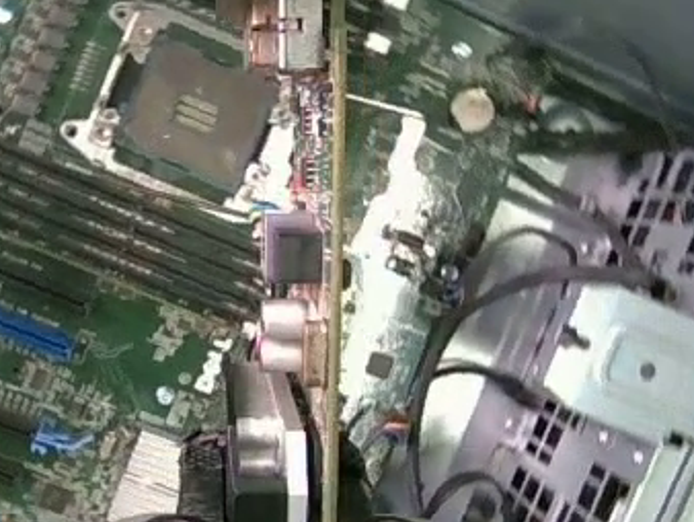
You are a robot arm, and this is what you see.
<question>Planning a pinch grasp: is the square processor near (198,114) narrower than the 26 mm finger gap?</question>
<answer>Nope.</answer>
